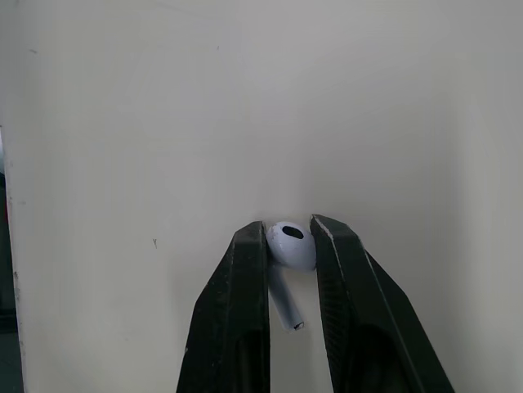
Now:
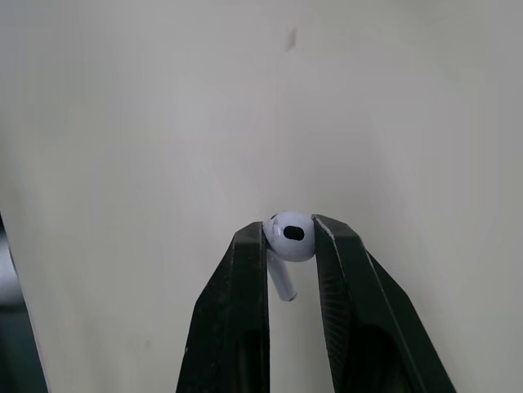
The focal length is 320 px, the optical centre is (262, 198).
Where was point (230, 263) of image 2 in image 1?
on the gripper
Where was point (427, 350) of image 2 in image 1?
on the gripper
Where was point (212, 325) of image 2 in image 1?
on the gripper
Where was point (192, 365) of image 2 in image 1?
on the gripper
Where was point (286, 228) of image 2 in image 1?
moved
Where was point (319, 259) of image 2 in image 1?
on the gripper
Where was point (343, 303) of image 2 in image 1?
on the gripper
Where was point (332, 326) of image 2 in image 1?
on the gripper
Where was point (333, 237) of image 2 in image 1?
on the gripper
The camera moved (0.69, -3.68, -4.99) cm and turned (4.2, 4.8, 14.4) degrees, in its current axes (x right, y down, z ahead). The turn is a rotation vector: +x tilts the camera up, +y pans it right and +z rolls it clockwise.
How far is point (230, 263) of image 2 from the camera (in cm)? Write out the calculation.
Match in image 1: it moves with the camera, so can't triangulate
Depth by eye ≈ 7.4 cm
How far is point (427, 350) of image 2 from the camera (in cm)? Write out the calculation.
Match in image 1: it moves with the camera, so can't triangulate
Depth by eye ≈ 5.8 cm
